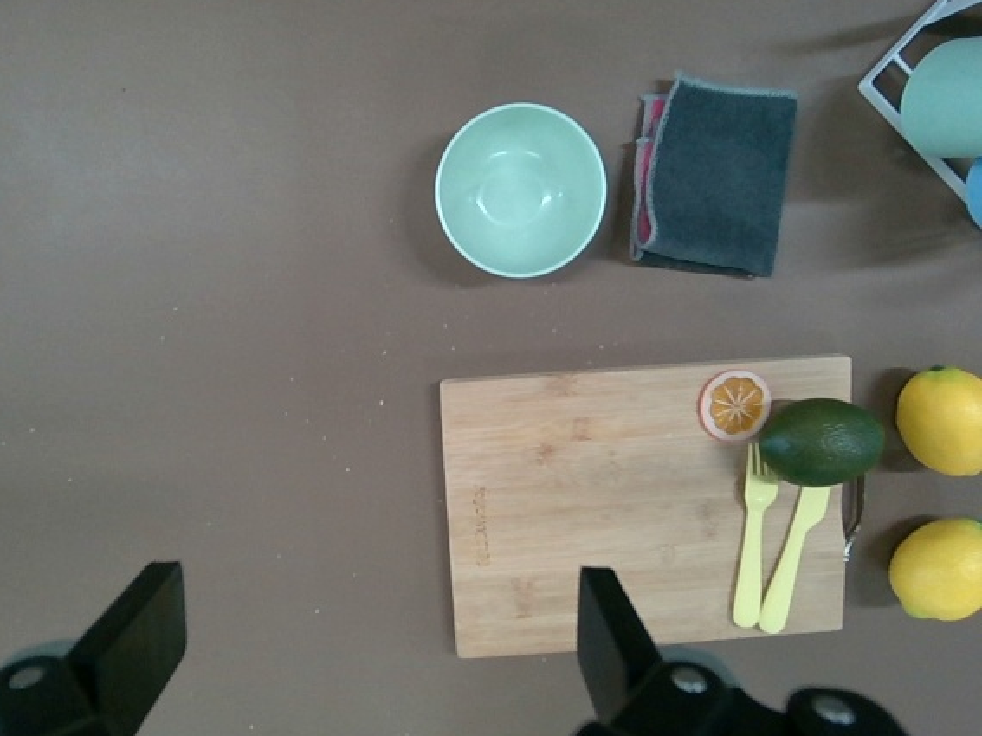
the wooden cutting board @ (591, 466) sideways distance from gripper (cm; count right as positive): 14
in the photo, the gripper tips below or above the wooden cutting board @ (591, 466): below
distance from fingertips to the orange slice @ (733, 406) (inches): 17
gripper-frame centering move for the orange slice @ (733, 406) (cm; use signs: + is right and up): (25, -4)
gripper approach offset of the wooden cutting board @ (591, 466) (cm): 37
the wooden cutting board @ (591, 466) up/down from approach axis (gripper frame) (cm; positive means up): -9
